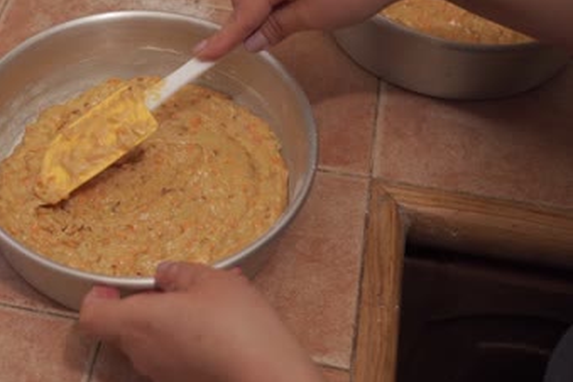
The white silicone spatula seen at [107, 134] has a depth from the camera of 79.6 cm.
